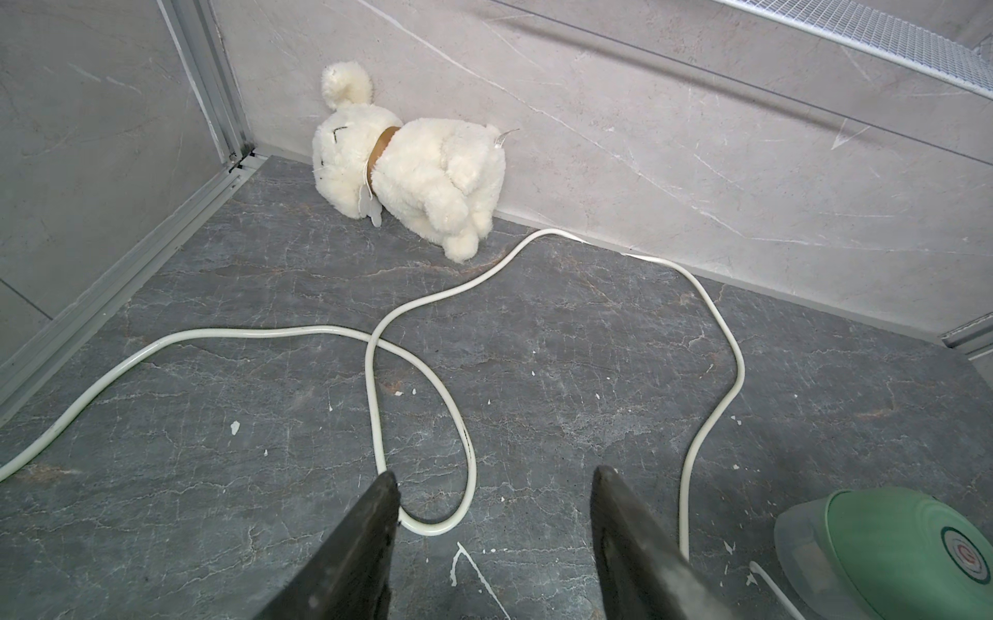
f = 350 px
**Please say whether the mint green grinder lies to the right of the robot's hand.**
yes

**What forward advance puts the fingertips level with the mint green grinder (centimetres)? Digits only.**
7.8

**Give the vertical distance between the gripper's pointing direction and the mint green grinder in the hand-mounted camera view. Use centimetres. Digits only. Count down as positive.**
+17.3

